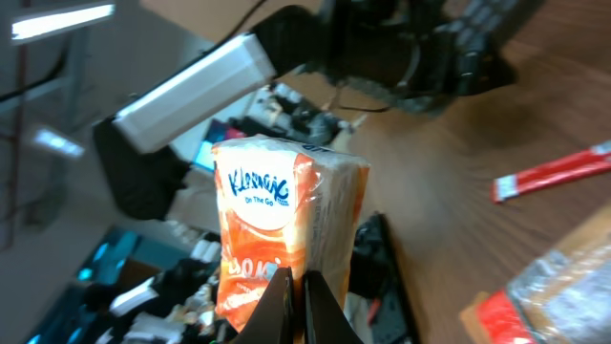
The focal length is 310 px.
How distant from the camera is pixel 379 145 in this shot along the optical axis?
0.77 m

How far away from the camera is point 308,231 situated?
9.0 cm

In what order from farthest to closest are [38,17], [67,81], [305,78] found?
1. [67,81]
2. [38,17]
3. [305,78]

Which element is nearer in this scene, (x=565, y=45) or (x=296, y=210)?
(x=296, y=210)

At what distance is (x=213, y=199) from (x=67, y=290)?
4927mm

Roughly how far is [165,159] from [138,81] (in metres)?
4.15

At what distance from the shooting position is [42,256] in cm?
409.8

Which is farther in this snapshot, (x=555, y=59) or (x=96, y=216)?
(x=96, y=216)

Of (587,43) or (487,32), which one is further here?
(487,32)

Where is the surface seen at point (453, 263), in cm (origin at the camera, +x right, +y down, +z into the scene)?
(20.3, 12.4, 41.4)

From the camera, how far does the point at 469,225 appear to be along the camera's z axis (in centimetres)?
42.0

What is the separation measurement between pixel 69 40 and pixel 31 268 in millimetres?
2934

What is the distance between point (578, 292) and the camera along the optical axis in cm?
25.1

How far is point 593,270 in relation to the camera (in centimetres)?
24.8

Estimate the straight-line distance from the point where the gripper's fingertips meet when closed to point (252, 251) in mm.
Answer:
19

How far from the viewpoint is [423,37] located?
35.0 cm

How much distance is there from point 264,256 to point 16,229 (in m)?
5.42

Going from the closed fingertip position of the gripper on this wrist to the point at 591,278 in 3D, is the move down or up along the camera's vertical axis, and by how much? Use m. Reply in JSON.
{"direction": "down", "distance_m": 0.052}

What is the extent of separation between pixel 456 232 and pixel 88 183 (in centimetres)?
511.3

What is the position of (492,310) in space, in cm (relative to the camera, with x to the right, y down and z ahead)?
(19.1, 14.1, 31.0)

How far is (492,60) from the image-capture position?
0.34 metres

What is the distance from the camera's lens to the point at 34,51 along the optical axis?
3.09 metres

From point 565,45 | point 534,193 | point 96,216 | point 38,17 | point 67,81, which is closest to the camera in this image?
point 534,193

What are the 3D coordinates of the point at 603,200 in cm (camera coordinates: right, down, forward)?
(28.7, 2.8, 29.3)

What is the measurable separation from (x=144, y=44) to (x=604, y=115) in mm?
4298

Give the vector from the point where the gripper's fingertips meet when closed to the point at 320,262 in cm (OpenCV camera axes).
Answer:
(0.6, -0.6, 0.4)

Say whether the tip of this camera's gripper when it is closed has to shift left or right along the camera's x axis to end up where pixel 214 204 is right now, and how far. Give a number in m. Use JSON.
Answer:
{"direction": "left", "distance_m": 0.118}
